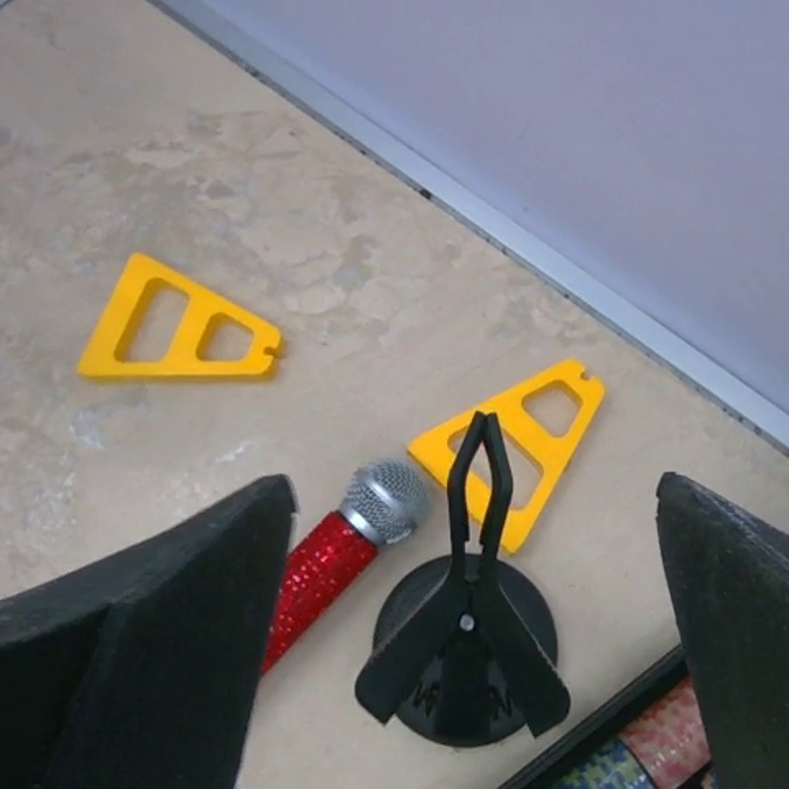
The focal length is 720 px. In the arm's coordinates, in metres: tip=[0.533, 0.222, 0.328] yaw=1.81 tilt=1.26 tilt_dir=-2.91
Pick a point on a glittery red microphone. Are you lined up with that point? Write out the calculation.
Glittery red microphone: pixel (383, 508)
Where the gripper would land, going straight down: (464, 565)
Error right in the picture ≈ -0.042 m
Error up in the picture ≈ 0.084 m
Picture right, in the arm's axes = (cos(yaw), sin(yaw)) = (cos(1.81), sin(1.81)) = (-0.237, 0.972)
Picture up, in the arm's axes = (-sin(yaw), cos(yaw)) = (-0.972, -0.237)
Move = error right × picture right + error up × picture up = -0.042 × (-0.237, 0.972) + 0.084 × (-0.972, -0.237) = (-0.072, -0.061) m
New position = tip + move = (0.533, 0.222) + (-0.072, -0.061) = (0.461, 0.161) m
Distance to move = √((-0.072)² + (-0.061)²) = 0.094 m
Lined up (within 0.02 m)? 0.094 ≥ 0.02, so no
